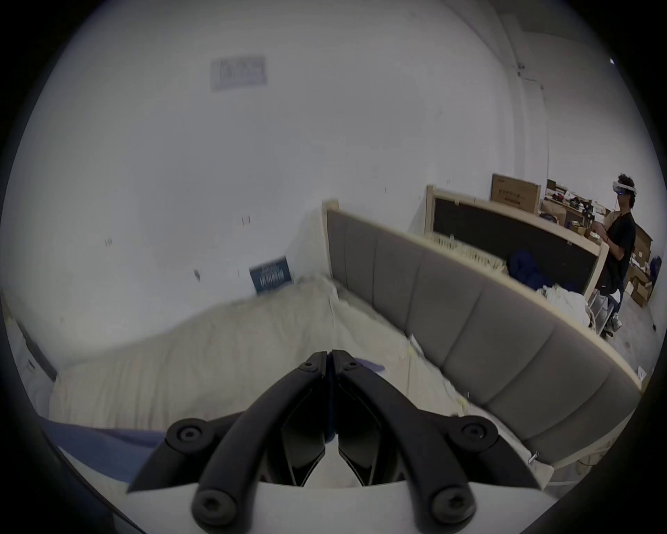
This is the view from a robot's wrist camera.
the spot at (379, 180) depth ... 965 millimetres
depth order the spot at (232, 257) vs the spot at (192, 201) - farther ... The spot at (232, 257)
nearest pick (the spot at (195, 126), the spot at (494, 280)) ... The spot at (494, 280)
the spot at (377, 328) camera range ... 550 millimetres
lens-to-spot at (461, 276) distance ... 324 millimetres
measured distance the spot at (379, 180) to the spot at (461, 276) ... 798 millimetres
